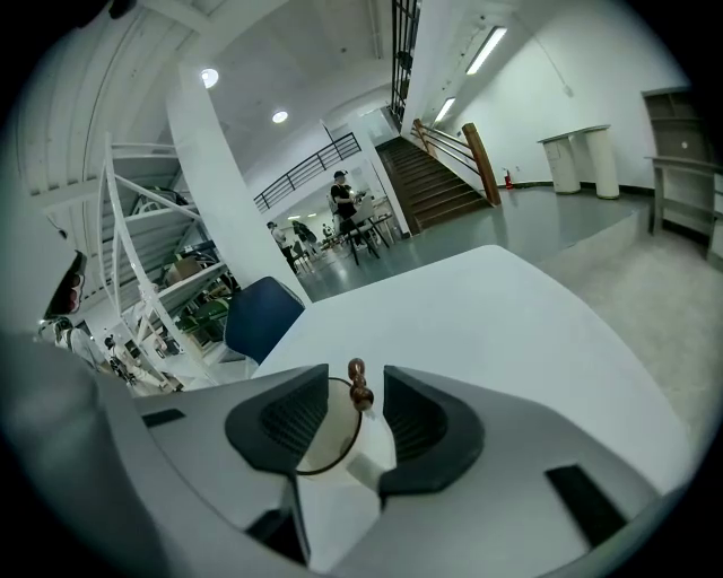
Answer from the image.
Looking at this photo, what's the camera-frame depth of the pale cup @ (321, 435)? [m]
0.176 m
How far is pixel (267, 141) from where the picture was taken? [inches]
182.6 in
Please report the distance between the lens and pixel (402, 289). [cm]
41.6 cm
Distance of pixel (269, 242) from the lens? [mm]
926 mm
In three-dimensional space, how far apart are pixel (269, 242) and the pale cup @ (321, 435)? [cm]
100.6 cm
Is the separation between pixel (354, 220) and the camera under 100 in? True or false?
true
